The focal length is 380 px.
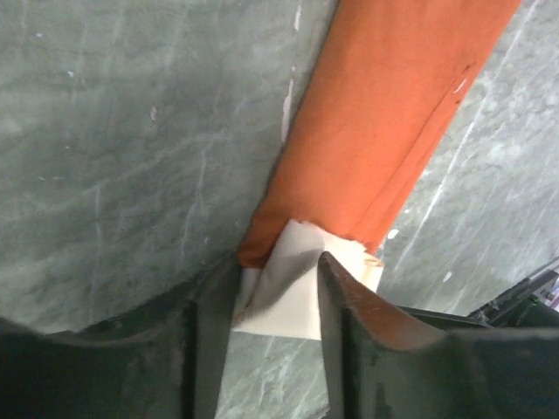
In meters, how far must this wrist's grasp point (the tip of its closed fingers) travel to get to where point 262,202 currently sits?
0.021

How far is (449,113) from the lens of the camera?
176mm

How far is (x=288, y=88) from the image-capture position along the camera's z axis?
0.440ft

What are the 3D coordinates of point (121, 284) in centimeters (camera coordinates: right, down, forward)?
(-5.4, 2.5, 12.9)

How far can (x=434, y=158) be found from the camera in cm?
20.9

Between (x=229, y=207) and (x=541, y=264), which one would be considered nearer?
(x=229, y=207)

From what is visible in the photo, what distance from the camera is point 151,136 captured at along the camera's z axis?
11.4 cm

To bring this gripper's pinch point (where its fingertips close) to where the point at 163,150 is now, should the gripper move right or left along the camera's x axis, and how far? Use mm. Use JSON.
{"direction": "left", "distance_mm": 34}

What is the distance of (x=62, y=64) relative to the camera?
0.094 m

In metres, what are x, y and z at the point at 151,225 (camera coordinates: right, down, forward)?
(-0.042, 0.005, 0.126)

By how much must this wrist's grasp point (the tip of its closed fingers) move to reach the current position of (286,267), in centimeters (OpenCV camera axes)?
(0.5, 0.5, 0.5)

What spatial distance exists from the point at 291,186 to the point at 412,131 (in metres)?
0.060

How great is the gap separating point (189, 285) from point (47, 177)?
0.048 m

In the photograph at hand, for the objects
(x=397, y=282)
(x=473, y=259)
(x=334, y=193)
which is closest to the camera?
(x=334, y=193)

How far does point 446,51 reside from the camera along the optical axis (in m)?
0.151

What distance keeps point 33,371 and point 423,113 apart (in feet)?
0.526

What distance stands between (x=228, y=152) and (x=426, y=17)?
89 millimetres

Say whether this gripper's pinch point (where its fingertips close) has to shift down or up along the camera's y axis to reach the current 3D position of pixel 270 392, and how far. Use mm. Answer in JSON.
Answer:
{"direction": "down", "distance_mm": 86}

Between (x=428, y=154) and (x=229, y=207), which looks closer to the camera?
(x=229, y=207)

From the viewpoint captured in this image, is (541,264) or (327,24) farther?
(541,264)

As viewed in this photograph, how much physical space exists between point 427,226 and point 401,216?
3.5 centimetres

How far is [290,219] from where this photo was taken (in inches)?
6.02

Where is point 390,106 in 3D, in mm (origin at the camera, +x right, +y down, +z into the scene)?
(44, -41, 148)

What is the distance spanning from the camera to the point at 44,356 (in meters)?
0.040

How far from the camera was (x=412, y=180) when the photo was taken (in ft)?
0.606

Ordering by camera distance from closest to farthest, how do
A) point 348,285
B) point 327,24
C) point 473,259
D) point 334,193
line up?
point 348,285, point 327,24, point 334,193, point 473,259

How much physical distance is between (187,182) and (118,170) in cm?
2.2
